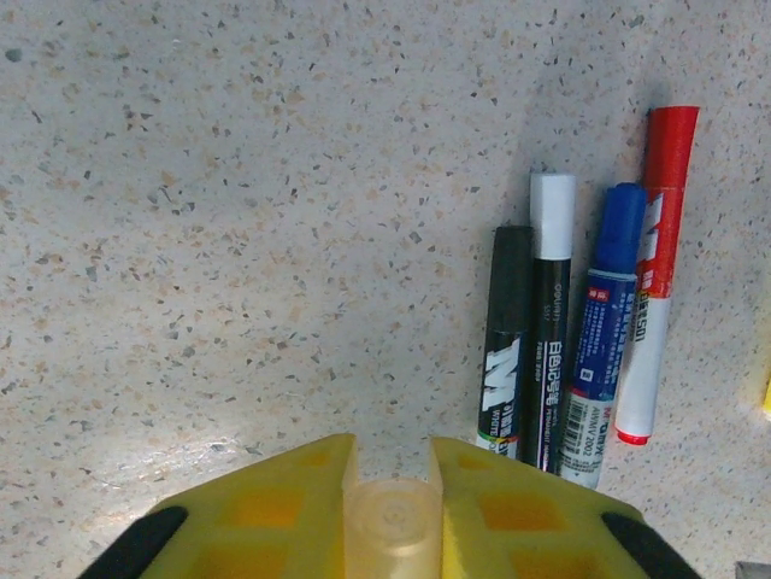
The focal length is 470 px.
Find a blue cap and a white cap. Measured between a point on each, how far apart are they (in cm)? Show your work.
Blue cap: pixel (624, 199), depth ≈ 17.8 cm
White cap: pixel (552, 192), depth ≈ 16.4 cm
Gap in the image plane ≈ 3.3 cm
Depth gap = 17.8 − 16.4 = 1.4 cm
Distance = √(gap in the image plane² + depth gap²) = √(3.3² + 1.4²) = 3.6 cm
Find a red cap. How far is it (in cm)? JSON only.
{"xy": [630, 439], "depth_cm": 20.9}
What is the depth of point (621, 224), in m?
0.180
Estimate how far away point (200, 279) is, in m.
0.143
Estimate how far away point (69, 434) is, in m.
0.140
